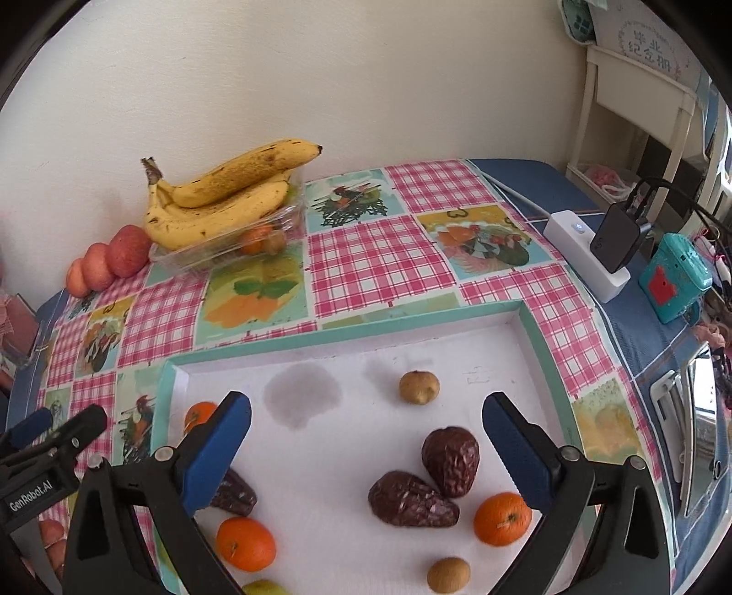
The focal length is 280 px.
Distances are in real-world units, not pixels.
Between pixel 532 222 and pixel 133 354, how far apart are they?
0.475 metres

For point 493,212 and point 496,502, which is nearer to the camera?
point 496,502

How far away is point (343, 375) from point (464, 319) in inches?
3.72

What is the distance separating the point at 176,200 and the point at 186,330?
143 mm

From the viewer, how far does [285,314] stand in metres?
0.227

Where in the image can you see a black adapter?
(619, 238)

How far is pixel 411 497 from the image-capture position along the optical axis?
0.398 ft

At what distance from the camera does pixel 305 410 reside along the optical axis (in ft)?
0.598

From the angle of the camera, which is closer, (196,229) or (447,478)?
(447,478)

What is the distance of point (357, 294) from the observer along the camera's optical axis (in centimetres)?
23.0

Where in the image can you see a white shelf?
(641, 105)

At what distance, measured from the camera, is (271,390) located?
7.55 inches

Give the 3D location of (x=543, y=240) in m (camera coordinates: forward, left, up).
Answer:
(0.253, -0.194, 0.080)

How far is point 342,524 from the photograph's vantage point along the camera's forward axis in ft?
0.449

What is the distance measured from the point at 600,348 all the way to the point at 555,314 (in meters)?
0.058

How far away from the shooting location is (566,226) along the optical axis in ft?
0.771

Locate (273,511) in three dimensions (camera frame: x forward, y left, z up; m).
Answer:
(0.143, 0.059, -0.128)

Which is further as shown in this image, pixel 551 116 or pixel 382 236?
pixel 551 116

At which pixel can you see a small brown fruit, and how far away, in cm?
(419, 387), 16.6 cm

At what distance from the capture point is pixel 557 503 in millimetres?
44
